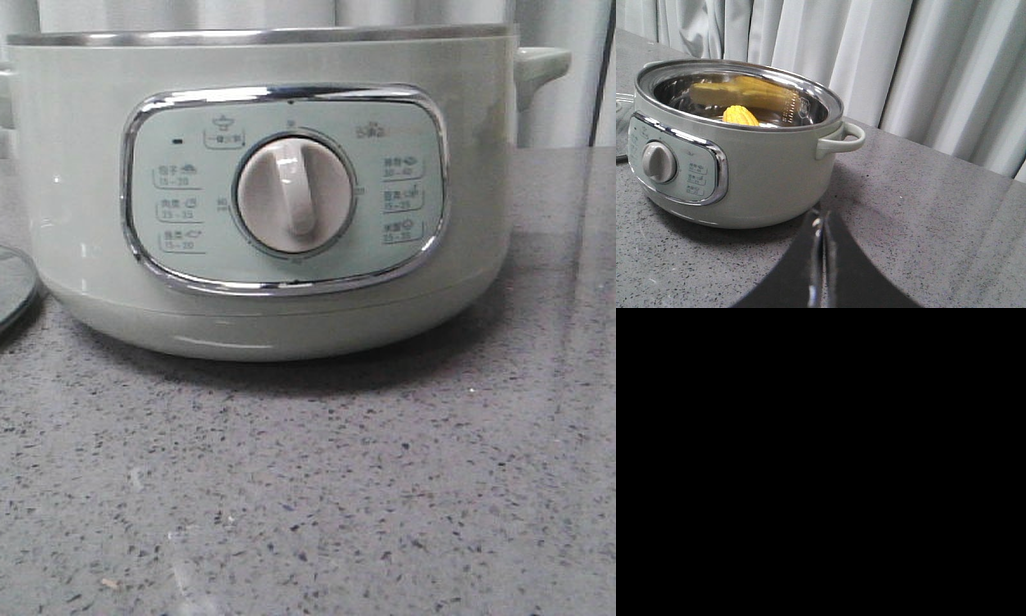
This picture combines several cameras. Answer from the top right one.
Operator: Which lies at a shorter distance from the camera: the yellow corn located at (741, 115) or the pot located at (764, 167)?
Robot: The pot.
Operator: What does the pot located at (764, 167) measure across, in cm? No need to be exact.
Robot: About 22 cm, judging by the image.
